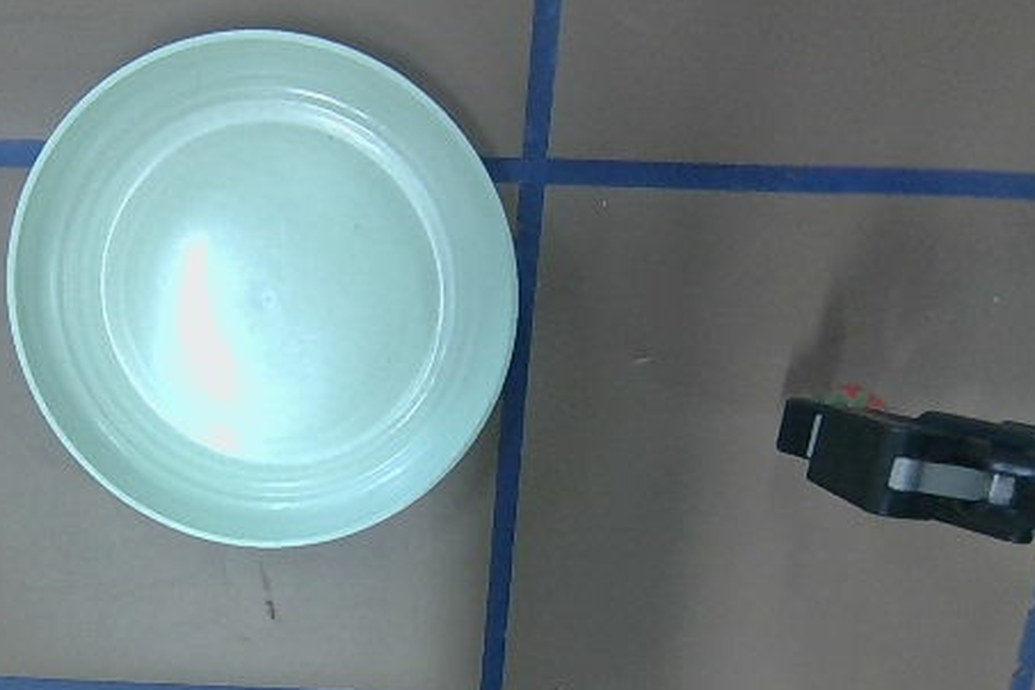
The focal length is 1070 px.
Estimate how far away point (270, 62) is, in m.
0.391
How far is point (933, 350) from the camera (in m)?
0.433
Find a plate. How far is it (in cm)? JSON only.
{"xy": [266, 268], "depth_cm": 42.4}
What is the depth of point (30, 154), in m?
0.420
